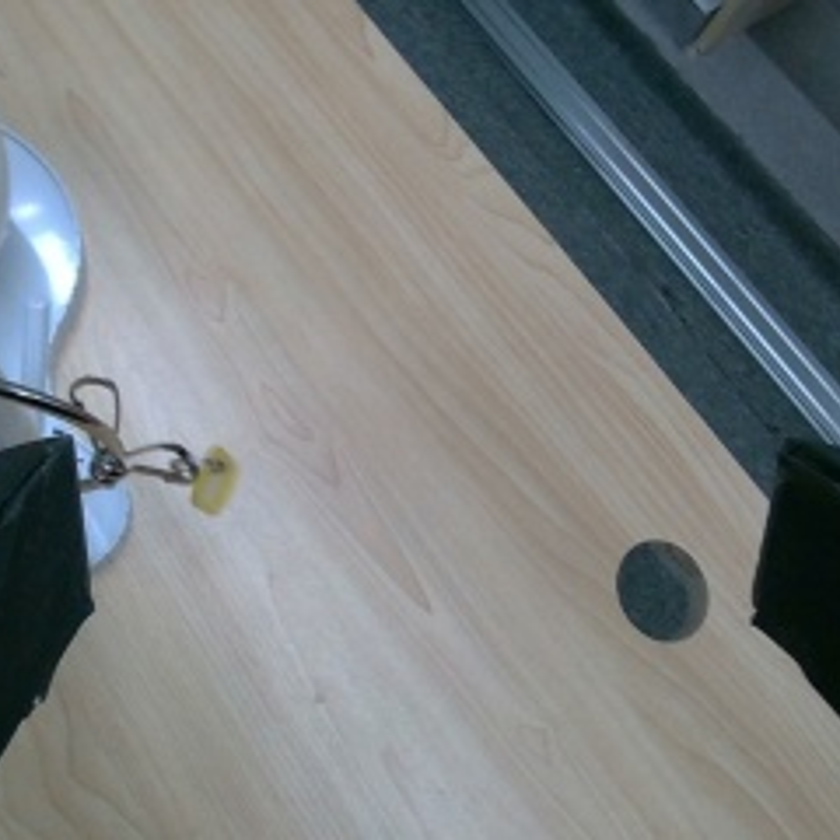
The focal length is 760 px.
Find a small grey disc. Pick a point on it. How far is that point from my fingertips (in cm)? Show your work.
Where the fingertips would meet: at (416, 463), depth: about 11.2 cm
Small grey disc: at (663, 589), depth: about 37.6 cm
Forward = object depth - fingertip depth = 37.6 - 11.2 = 26.4 cm
Right of the fingertips: about 14.4 cm
Down from the fingertips: about 7.8 cm
Straight-line distance = sqrt(forward^2 + right^2 + down^2) = sqrt(26.4^2 + 14.4^2 + 7.8^2) = 31.1 cm
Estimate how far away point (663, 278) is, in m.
1.198
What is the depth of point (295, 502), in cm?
35.2
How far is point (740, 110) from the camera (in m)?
1.339
